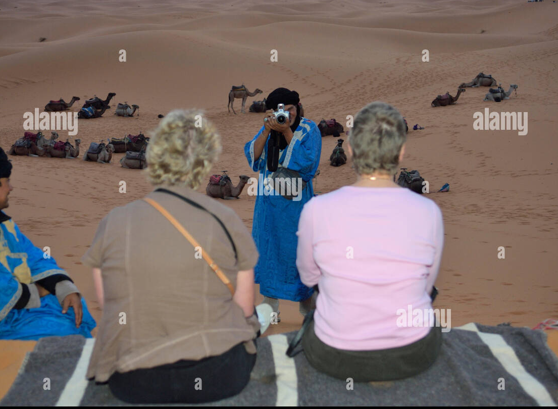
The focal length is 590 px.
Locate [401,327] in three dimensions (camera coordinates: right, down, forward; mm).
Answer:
(572, 578, 2759)

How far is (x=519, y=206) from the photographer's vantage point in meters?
9.40

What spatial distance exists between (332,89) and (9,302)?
2072 centimetres

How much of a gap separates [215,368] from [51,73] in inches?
990

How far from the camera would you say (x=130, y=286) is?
255cm

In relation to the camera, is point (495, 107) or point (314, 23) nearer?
point (495, 107)

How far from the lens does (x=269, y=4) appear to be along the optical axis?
60642 mm

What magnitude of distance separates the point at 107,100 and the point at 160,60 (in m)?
6.40

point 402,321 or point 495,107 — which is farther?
point 495,107

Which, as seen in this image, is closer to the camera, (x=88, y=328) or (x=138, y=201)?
(x=138, y=201)

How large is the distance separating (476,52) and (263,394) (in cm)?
2870

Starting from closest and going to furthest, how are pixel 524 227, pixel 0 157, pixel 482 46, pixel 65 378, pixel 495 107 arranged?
1. pixel 65 378
2. pixel 0 157
3. pixel 524 227
4. pixel 495 107
5. pixel 482 46

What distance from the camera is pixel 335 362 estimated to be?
2.85m

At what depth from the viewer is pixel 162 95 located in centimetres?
2333

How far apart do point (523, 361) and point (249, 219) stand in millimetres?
6110

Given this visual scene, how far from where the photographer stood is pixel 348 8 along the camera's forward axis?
63.2 metres

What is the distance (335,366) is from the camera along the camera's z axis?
2.86 m

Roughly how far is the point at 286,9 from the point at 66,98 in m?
39.7

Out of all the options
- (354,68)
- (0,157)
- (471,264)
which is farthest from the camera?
(354,68)

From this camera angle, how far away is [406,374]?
2.88 m

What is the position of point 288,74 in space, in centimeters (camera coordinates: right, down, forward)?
(39, -560, 2559)

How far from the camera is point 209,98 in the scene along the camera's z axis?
2309cm

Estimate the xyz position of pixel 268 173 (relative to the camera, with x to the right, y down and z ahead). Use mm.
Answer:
(-86, -259, 5003)
